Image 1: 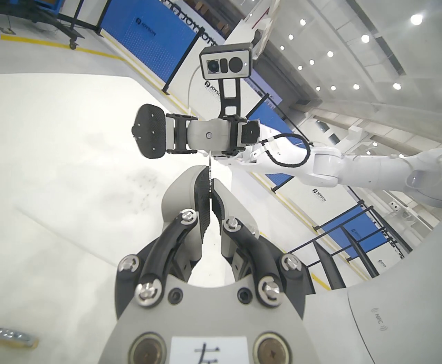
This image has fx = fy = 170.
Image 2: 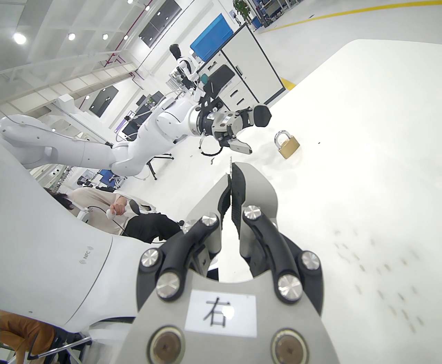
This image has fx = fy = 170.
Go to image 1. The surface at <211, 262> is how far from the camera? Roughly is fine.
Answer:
Roughly 0.4 m.
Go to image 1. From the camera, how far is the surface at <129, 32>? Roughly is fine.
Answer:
2.5 m or so.
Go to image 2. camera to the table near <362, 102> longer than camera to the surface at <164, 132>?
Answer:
no
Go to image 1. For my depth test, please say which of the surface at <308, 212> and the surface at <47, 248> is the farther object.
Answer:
The surface at <308, 212> is further away.
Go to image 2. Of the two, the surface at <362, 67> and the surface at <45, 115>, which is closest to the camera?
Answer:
The surface at <362, 67>.
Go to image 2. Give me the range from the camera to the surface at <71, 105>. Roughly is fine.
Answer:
3.6 m, roughly.
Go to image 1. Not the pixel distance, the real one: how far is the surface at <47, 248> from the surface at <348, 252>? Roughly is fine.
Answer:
About 5.5 m.
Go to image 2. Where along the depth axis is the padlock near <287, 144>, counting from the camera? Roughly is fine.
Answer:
I'd estimate 0.4 m.
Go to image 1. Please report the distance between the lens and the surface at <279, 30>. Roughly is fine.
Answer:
The surface at <279, 30> sits about 4.8 m away.
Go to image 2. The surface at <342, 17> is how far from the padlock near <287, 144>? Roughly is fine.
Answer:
It comes to 3.4 m.
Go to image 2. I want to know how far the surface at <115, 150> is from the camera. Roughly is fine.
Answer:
I'd estimate 0.5 m.
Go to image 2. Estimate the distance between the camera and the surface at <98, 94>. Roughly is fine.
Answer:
Around 4.8 m.
